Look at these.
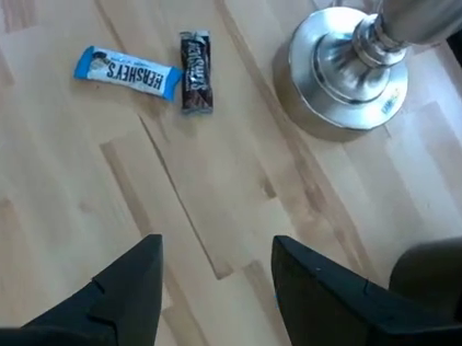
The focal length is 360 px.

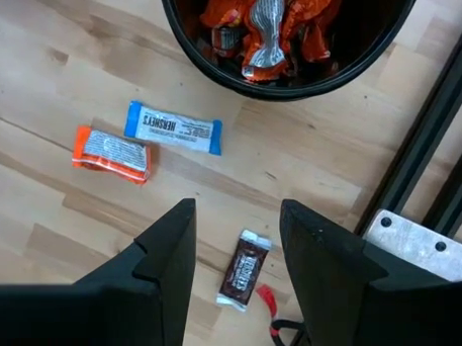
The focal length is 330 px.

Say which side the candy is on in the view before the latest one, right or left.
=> left
